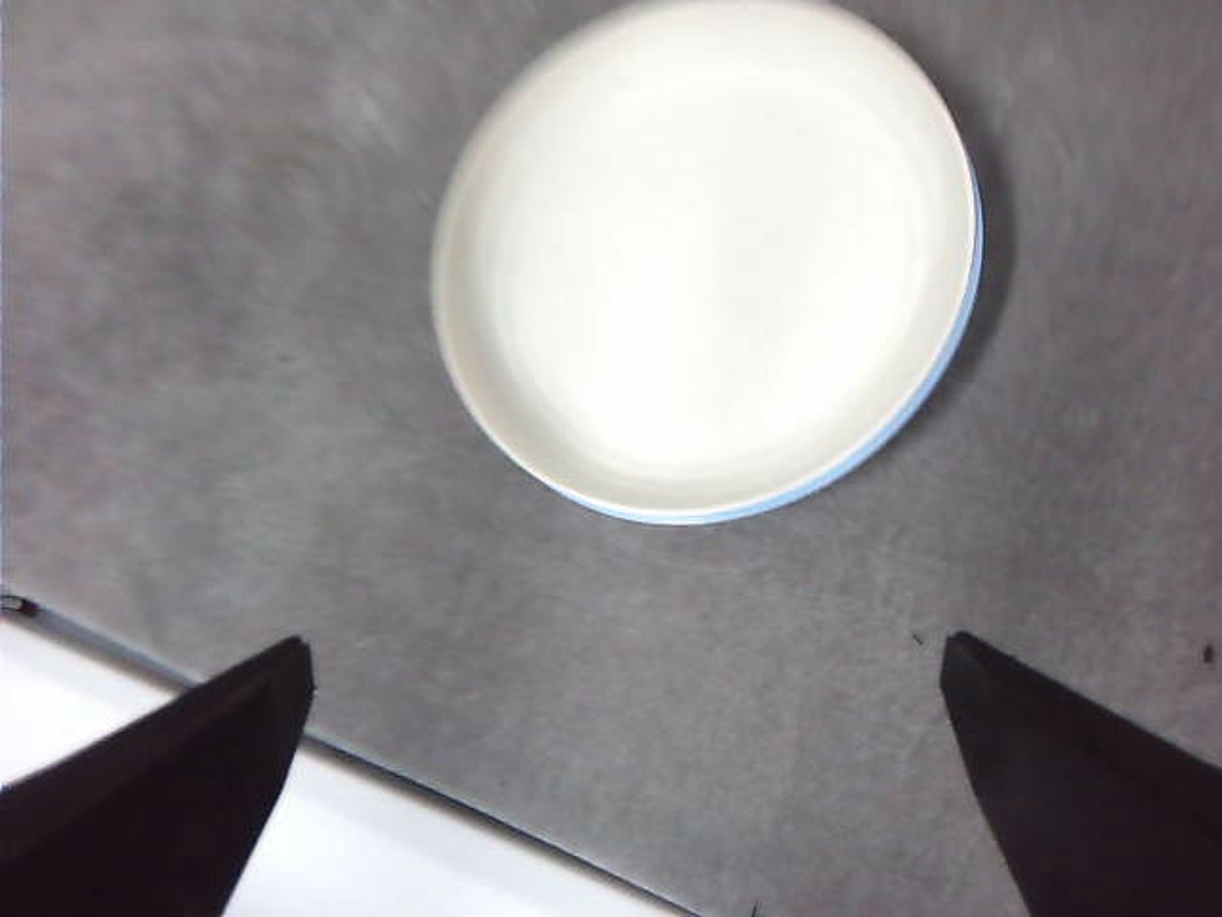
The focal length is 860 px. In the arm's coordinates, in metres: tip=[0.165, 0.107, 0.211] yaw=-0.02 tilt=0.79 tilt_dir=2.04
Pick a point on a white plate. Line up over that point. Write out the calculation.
White plate: at (705, 251)
Where the gripper would land: (867, 703)
Error right in the image ≈ -0.046 m
Error up in the image ≈ 0.172 m
Image right, in the arm's axes = (cos(yaw), sin(yaw)) = (cos(-0.02), sin(-0.02)) = (1.000, -0.020)
Image up, in the arm's axes = (-sin(yaw), cos(yaw)) = (0.020, 1.000)
Move = error right × image right + error up × image up = -0.046 × (1.000, -0.020) + 0.172 × (0.020, 1.000) = (-0.043, 0.173) m
Target = tip + move = (0.165, 0.107) + (-0.043, 0.173) = (0.122, 0.280) m
Distance to move = √((-0.043)² + 0.173²) = 0.178 m
Lined up before moving (within 0.02 m)? 0.178 ≥ 0.02, so no
